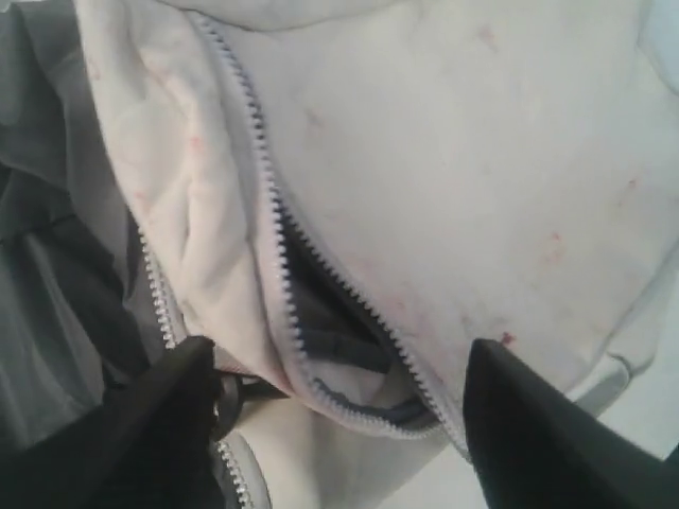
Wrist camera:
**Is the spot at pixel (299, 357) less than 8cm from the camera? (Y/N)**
N.

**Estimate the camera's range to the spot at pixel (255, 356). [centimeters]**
Somewhere near 15.6cm.

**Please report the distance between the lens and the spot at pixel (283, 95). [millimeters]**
About 209mm from the camera.

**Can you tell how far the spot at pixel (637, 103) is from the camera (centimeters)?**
Close to 33.8cm.

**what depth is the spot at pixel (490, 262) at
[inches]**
About 10.7in from the camera.

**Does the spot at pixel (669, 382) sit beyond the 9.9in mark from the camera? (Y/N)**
Y.

